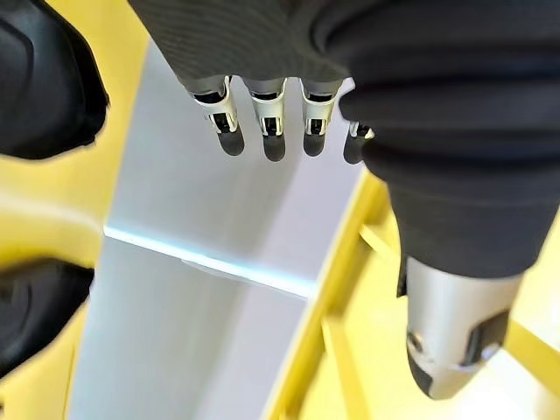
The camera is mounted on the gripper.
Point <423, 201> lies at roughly 0.07 meters from the camera.
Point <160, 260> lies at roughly 0.87 meters from the camera.
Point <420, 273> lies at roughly 0.08 meters from the camera.
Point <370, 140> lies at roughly 0.07 meters from the camera.
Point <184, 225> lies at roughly 0.84 meters from the camera.
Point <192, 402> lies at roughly 0.98 meters from the camera.
